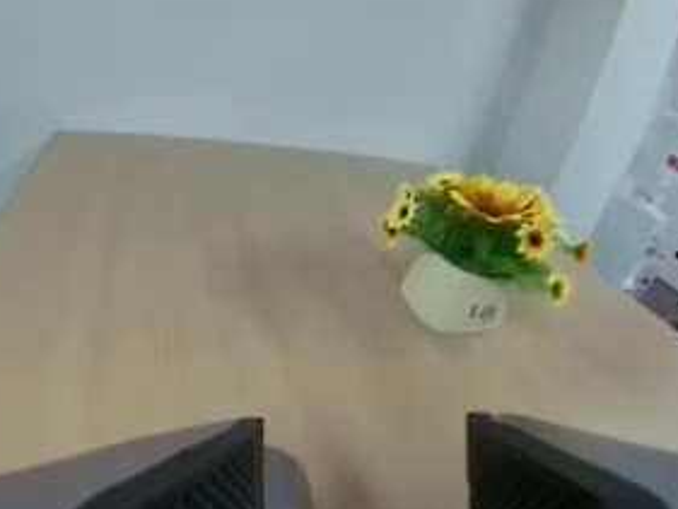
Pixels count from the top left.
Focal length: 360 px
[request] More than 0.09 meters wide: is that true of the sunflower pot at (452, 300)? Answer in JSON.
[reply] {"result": false}
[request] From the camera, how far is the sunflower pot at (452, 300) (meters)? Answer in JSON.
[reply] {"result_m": 0.372}
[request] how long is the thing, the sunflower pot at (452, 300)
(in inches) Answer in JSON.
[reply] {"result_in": 4.7}
